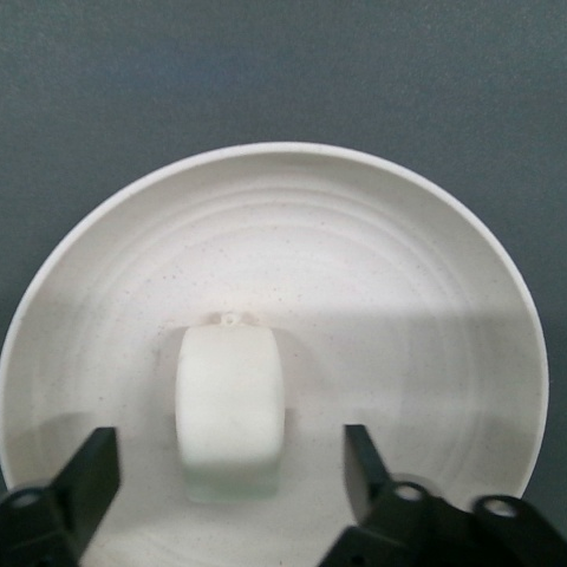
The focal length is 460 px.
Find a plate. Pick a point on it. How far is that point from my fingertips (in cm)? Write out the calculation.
Where the fingertips would meet: at (232, 461), depth: about 16.4 cm
Plate: at (395, 304), depth: about 18.0 cm
Ahead = object depth - fingertip depth = 18.0 - 16.4 = 1.6 cm
Right of the fingertips: about 6.3 cm
Down from the fingertips: about -5.6 cm
Total distance = sqrt(ahead^2 + right^2 + down^2) = sqrt(1.6^2 + 6.3^2 + (-5.6)^2) = 8.6 cm
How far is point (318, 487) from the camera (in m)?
0.197
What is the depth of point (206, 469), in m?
0.155
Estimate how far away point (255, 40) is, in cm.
16.3
